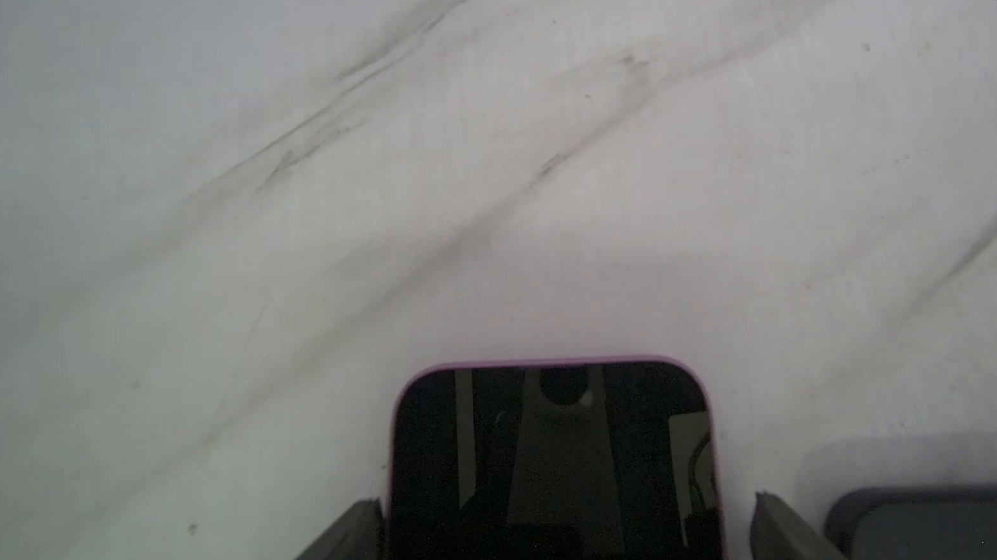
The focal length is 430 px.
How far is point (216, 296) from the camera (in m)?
0.112
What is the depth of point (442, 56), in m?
0.130
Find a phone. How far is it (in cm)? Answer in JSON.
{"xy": [554, 537], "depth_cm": 9.2}
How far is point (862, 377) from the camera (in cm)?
10.8
